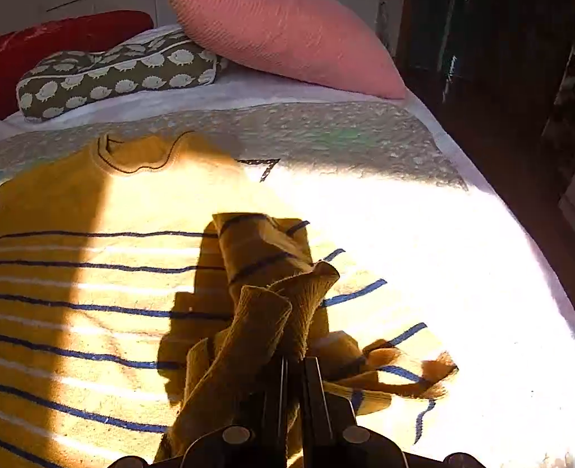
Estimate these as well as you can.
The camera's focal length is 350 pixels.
camera-to-pillows located at x=277, y=29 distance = 42.5 cm
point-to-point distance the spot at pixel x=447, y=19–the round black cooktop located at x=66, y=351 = not in view
nearest pick (the spot at pixel x=118, y=27, the spot at pixel x=64, y=376) = the spot at pixel x=64, y=376
